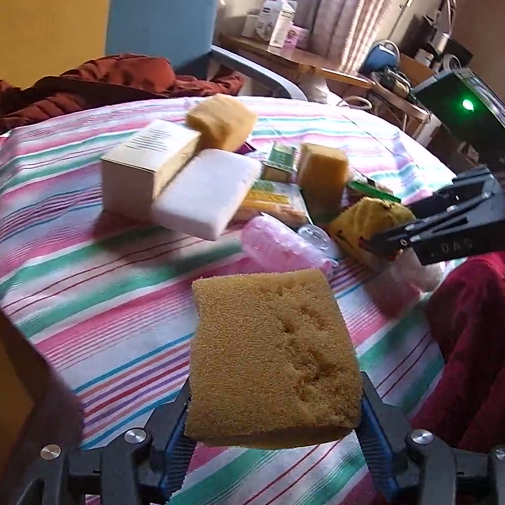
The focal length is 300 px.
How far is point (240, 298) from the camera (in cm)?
11.8
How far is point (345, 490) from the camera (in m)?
0.149
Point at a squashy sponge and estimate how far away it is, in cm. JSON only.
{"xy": [271, 356], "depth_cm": 10.4}
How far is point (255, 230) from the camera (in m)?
0.215
